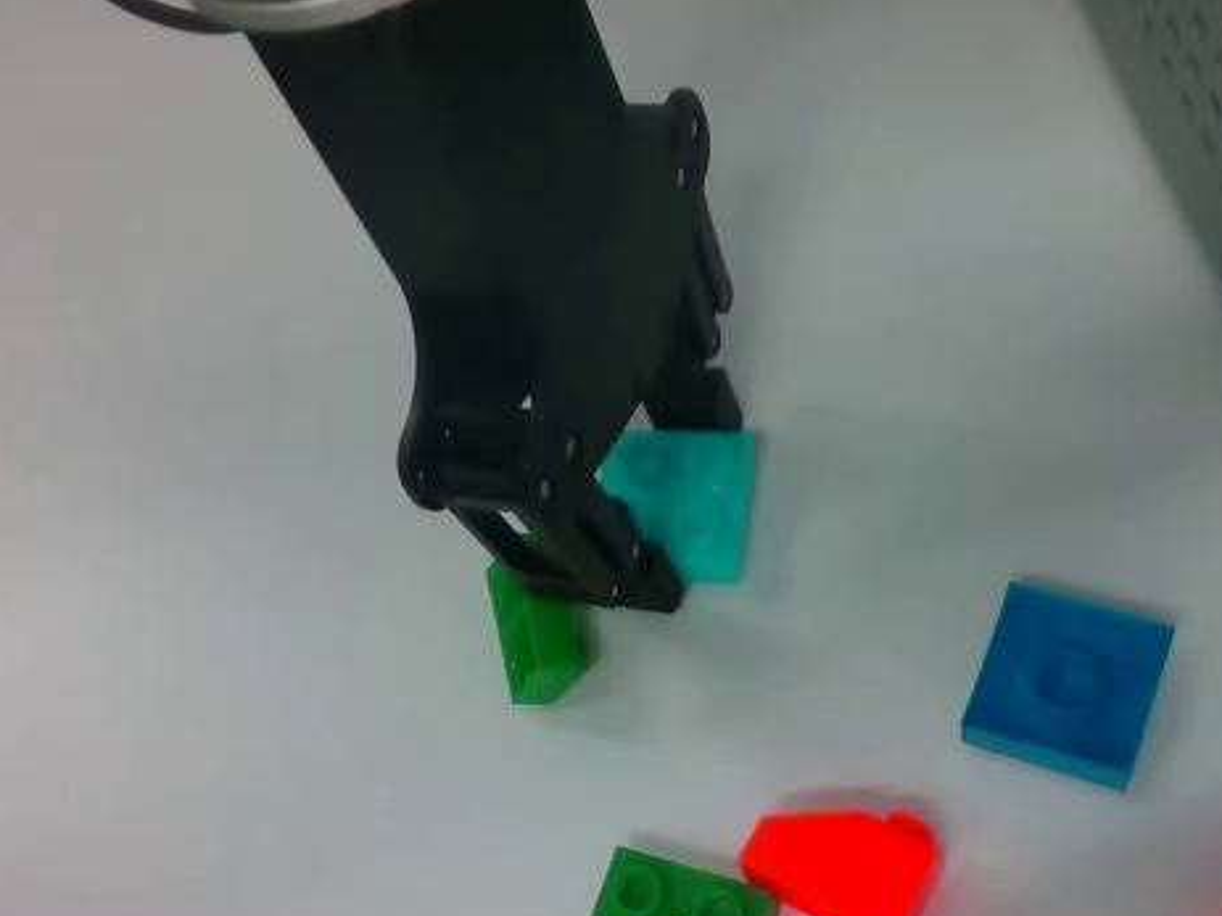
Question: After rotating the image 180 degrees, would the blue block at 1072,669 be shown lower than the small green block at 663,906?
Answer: yes

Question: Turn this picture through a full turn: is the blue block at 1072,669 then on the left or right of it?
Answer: right

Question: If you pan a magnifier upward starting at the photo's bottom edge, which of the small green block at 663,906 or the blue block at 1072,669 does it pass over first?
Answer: the small green block

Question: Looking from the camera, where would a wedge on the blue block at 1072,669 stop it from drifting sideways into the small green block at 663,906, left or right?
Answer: left

